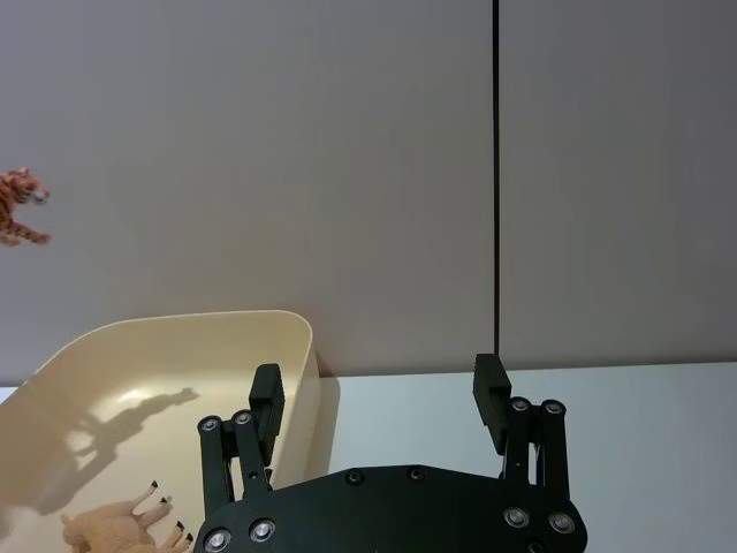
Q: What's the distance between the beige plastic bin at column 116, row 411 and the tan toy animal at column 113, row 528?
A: 15.1 cm
